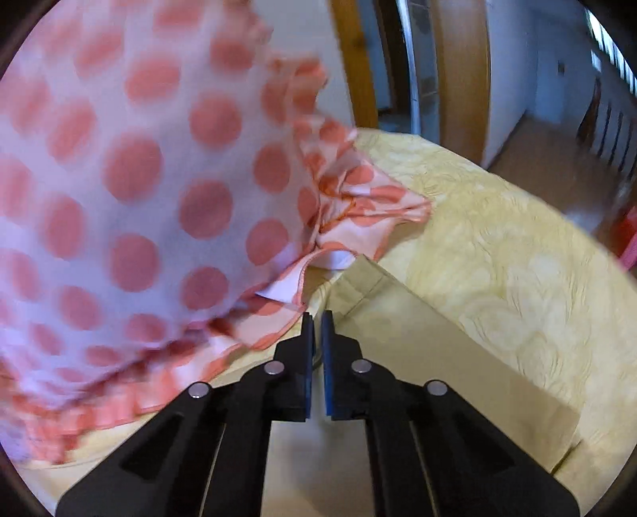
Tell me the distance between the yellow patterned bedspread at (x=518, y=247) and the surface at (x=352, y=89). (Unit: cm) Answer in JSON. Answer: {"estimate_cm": 37}
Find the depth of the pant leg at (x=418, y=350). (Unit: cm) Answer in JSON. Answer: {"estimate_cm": 11}
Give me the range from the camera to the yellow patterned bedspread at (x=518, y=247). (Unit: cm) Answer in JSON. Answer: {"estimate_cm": 13}
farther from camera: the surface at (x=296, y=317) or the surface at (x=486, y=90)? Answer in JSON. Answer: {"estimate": "surface at (x=486, y=90)"}
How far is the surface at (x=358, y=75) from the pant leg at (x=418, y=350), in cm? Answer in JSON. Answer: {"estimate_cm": 43}
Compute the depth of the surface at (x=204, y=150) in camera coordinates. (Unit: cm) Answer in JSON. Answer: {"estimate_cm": 9}
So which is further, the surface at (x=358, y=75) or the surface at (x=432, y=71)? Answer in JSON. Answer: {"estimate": "surface at (x=432, y=71)"}
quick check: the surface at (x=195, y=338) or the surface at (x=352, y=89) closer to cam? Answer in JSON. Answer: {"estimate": "surface at (x=195, y=338)"}
